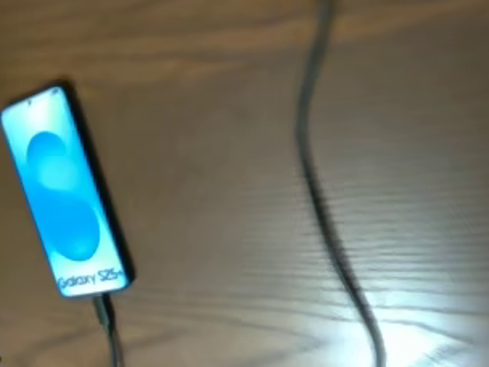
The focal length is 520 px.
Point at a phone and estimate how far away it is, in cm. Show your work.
Location: (42, 119)
Endpoints: (33, 94), (99, 294)
Size in pixels = √((99 − 33)² + (294 − 94)²) = 211 px
Actual size ≈ 15.7 cm
Distance from the camera = focal length × actual size ÷ size in pixels = 520 × 15.7 ÷ 211 = 38.7 cm
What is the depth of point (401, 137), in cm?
28.8
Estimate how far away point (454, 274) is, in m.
0.290
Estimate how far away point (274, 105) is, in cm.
31.6
